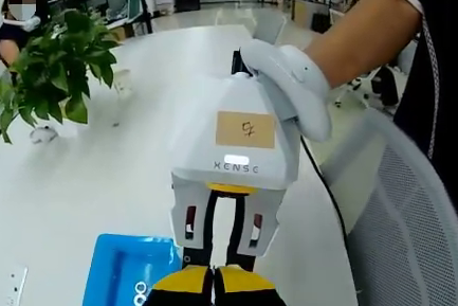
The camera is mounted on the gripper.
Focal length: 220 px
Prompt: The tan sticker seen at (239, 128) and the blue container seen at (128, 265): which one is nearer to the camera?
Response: the tan sticker

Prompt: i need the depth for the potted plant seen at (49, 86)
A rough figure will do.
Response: 37 centimeters

